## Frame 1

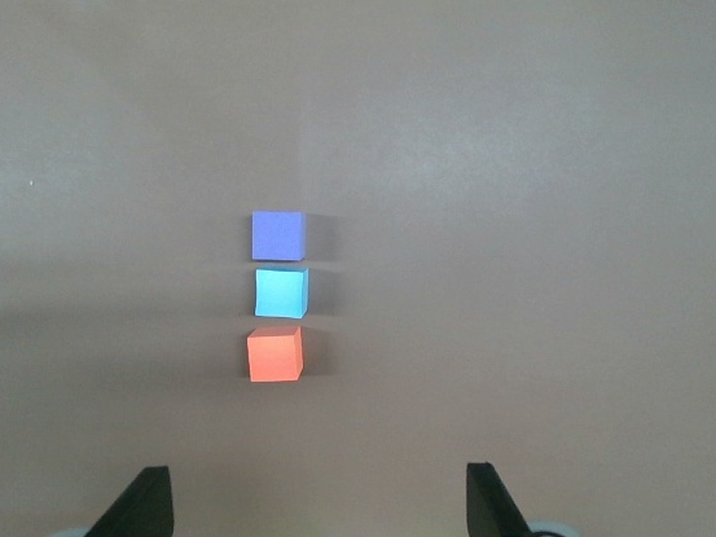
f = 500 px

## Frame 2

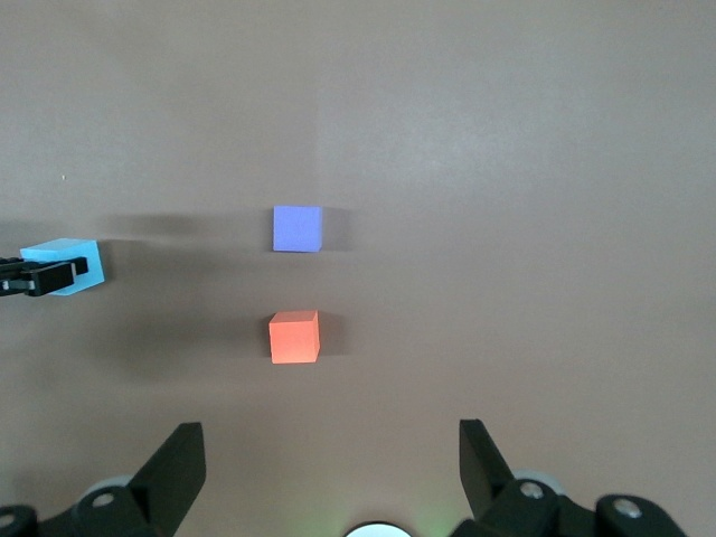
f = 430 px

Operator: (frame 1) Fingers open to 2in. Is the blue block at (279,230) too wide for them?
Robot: Yes
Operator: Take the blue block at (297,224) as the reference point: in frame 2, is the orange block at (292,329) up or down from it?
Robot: down
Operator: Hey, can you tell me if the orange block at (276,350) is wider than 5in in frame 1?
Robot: No
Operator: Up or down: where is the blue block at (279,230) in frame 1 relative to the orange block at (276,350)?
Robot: up
